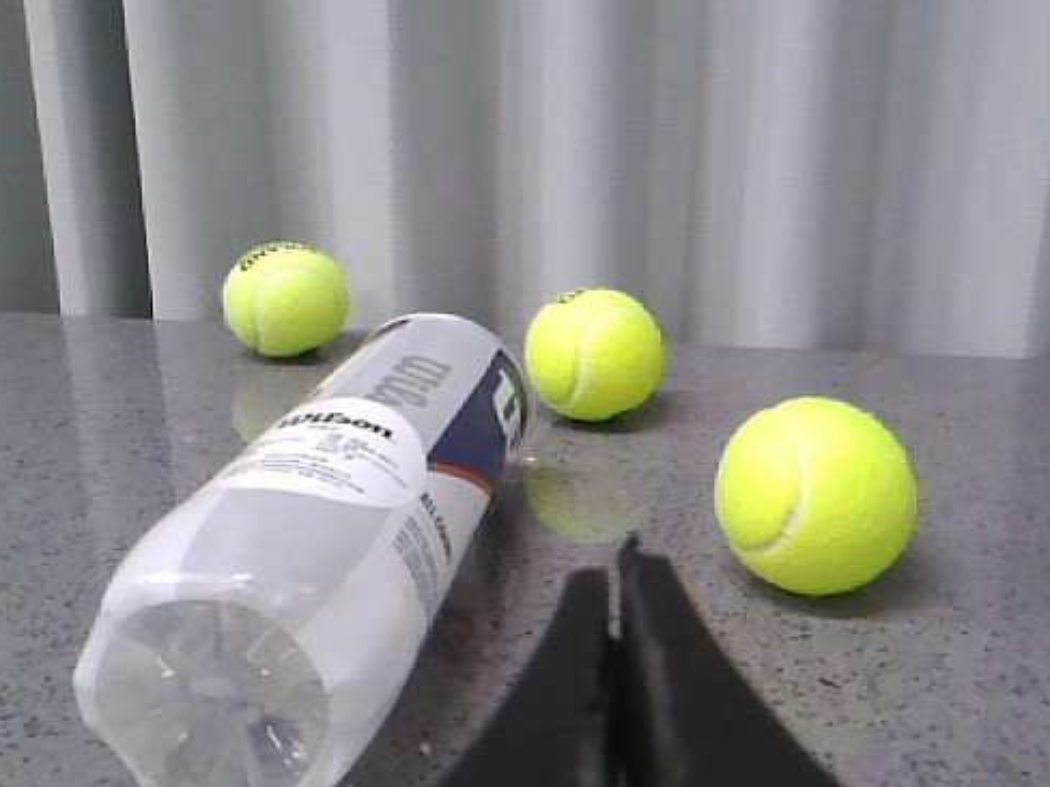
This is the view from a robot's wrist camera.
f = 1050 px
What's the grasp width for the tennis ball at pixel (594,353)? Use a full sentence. From the image, the width of the tennis ball at pixel (594,353) is estimated at 2.7 in.
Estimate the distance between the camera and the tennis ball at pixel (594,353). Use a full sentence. The tennis ball at pixel (594,353) sits 19.3 in from the camera.
